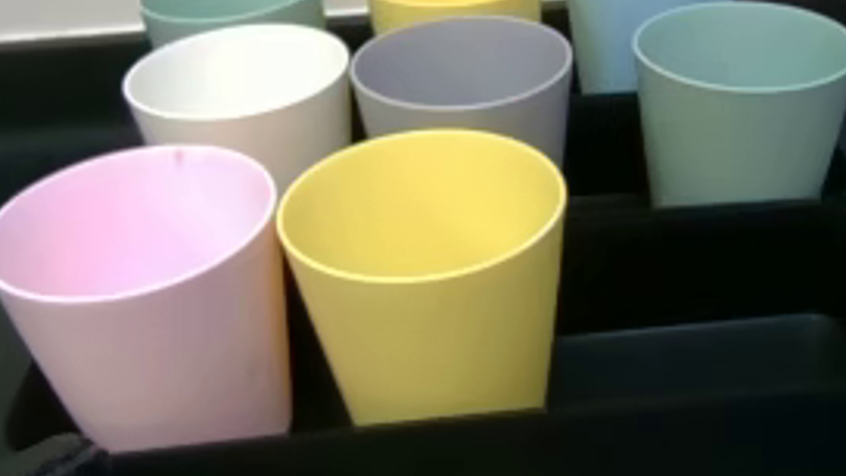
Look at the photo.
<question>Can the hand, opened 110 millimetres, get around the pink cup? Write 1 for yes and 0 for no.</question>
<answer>1</answer>
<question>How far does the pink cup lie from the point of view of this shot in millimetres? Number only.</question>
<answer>231</answer>
